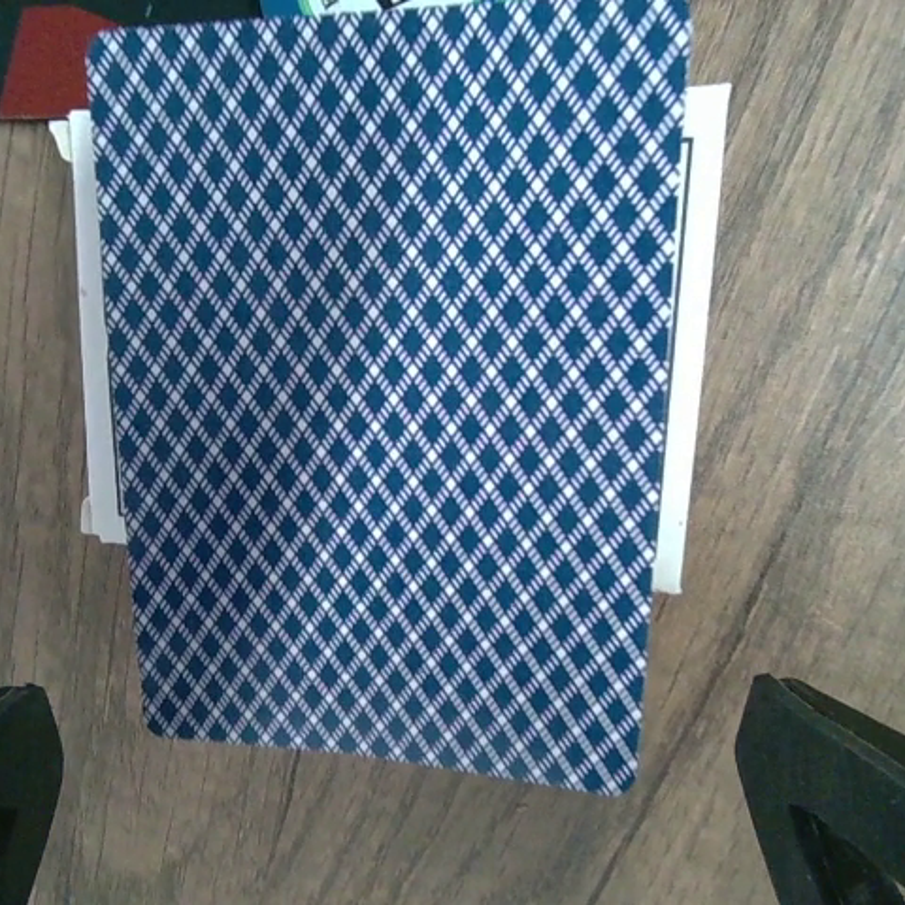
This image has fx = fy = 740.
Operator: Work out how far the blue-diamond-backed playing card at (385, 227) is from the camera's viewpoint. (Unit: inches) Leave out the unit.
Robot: 3
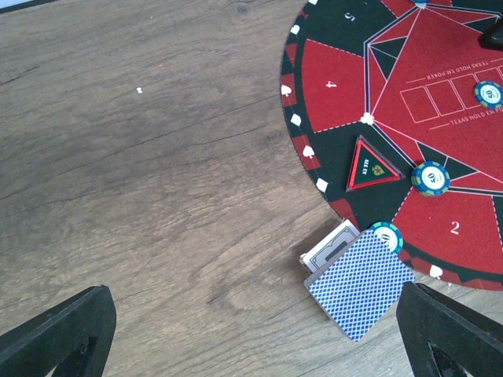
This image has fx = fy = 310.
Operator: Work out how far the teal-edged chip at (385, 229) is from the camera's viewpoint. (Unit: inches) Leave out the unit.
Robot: 13
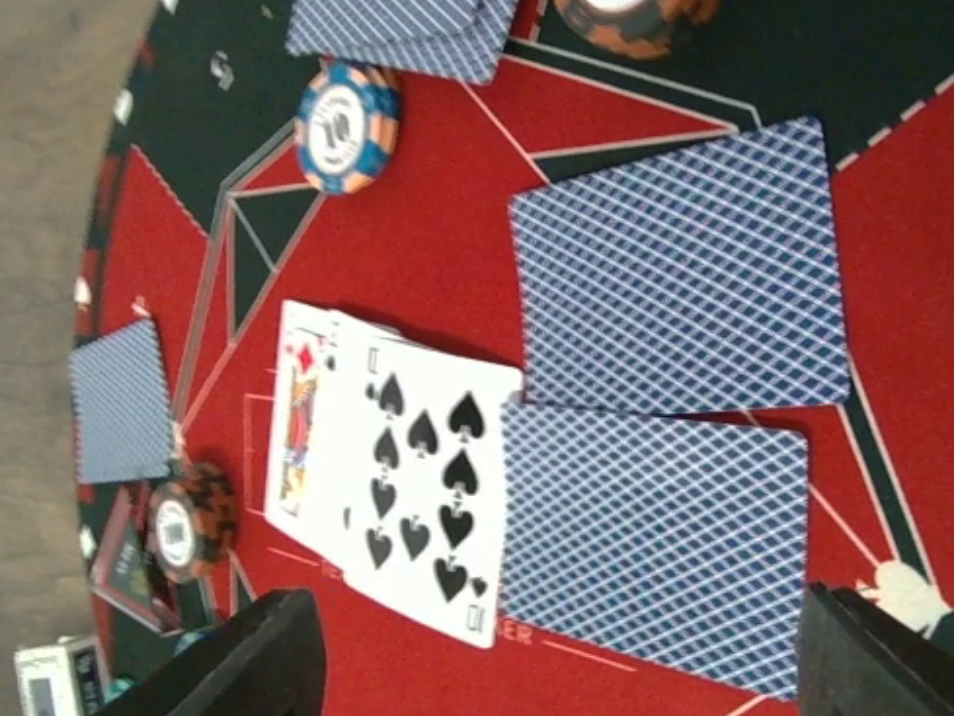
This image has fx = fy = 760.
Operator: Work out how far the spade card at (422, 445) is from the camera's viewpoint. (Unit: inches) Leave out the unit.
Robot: 9
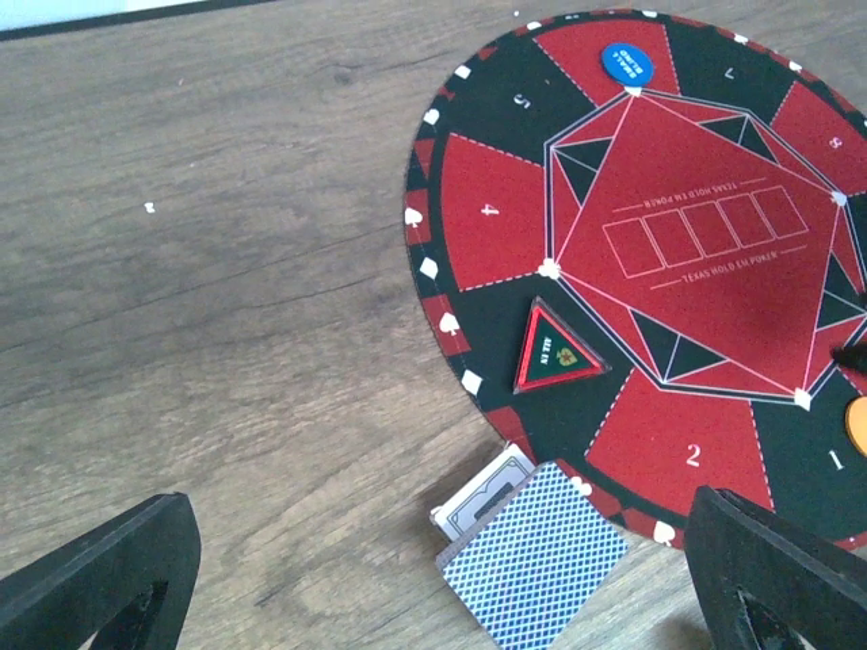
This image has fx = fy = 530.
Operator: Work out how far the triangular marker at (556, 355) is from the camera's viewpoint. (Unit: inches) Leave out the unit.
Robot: 14
